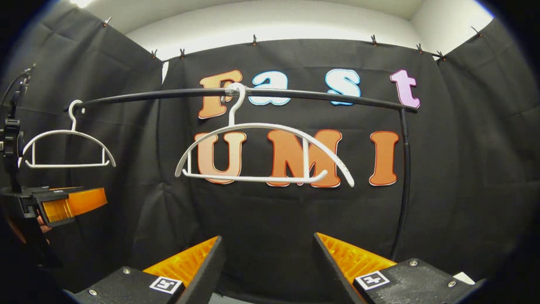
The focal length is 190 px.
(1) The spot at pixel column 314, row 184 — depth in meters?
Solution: 0.920
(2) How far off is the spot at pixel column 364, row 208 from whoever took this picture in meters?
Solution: 0.860
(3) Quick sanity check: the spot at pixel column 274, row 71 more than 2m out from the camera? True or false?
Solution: false
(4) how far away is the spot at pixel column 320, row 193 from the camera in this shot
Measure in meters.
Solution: 0.914
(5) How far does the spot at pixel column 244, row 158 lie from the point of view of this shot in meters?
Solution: 1.013
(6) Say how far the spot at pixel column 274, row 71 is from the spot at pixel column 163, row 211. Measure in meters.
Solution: 1.228
